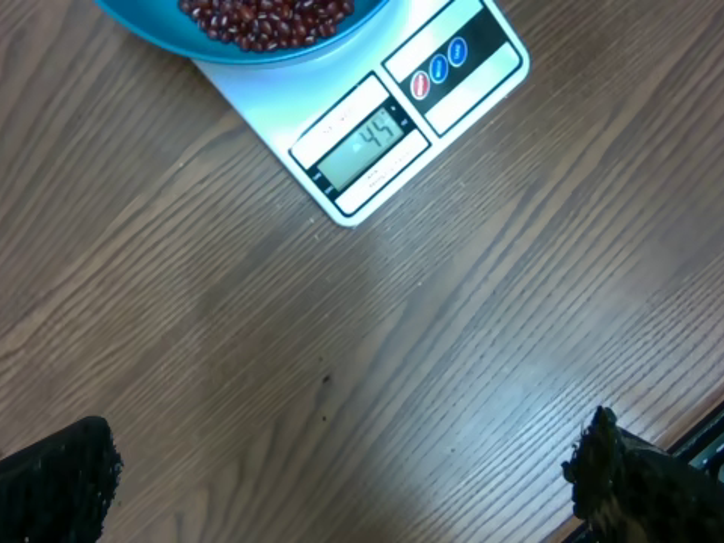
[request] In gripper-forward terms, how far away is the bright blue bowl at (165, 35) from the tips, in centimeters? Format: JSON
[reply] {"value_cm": 17.0}
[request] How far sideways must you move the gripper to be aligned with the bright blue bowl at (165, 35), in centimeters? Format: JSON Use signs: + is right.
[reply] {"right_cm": -8.5}
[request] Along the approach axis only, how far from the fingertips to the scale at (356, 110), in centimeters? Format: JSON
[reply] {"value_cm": 22.5}
